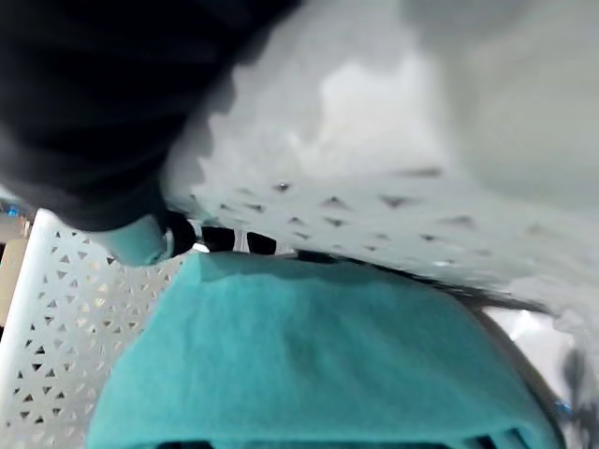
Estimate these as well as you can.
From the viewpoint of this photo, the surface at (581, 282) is sixty-two millimetres away.
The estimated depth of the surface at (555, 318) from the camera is one hundred six millimetres.
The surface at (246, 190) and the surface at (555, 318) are one hundred twenty millimetres apart.
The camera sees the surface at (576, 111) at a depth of thirty-two millimetres.
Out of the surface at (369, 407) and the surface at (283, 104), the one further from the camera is the surface at (369, 407).
